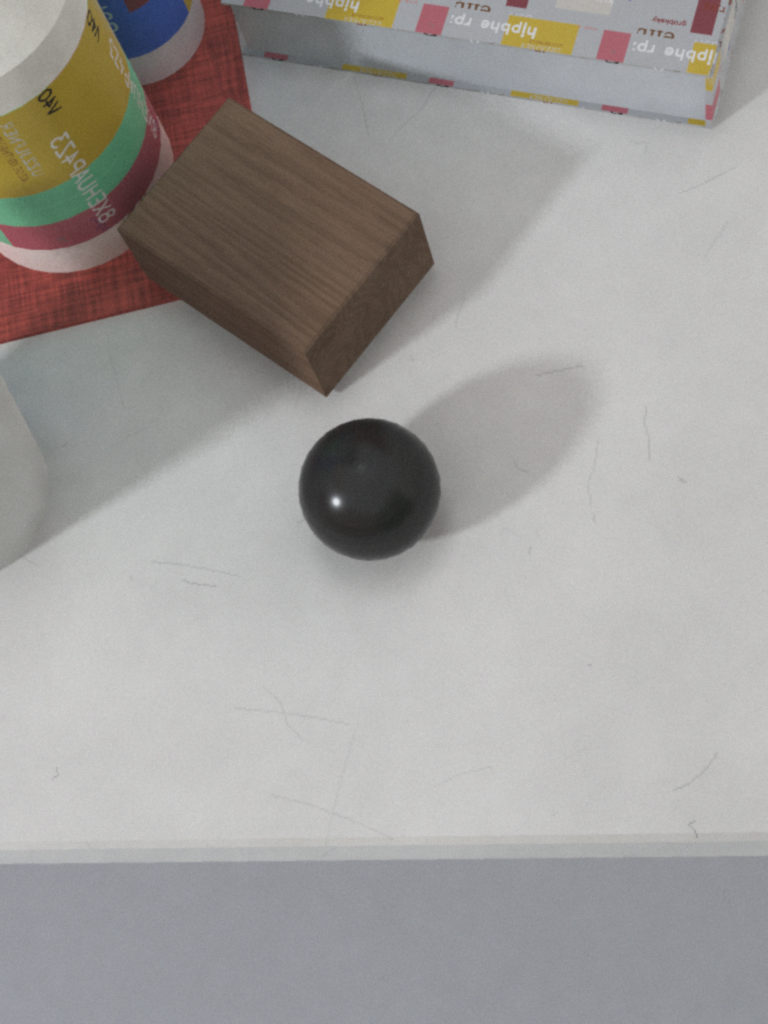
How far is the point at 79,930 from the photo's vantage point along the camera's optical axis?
1.194m

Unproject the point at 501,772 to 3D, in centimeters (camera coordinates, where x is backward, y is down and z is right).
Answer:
(-48.4, 7.1, 3.2)

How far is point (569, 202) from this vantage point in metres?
0.540

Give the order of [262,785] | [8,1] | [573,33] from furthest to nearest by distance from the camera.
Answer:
[573,33] > [262,785] > [8,1]

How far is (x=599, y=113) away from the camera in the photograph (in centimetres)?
54.9

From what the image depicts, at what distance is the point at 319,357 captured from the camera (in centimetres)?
50.9

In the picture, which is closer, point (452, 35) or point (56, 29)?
point (56, 29)

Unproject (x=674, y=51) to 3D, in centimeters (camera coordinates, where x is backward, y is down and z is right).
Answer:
(-51.9, -13.4, 8.5)

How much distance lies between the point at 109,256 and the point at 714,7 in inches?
7.78

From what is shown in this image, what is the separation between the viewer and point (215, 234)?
51.8 cm

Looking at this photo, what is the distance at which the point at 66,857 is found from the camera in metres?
0.513

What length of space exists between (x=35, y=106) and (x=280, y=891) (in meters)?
0.786

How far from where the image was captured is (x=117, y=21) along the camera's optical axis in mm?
547

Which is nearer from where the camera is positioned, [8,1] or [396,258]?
[8,1]

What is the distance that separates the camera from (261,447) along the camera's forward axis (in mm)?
530

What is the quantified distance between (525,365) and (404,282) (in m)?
0.043

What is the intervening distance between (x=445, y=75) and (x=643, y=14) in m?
0.067
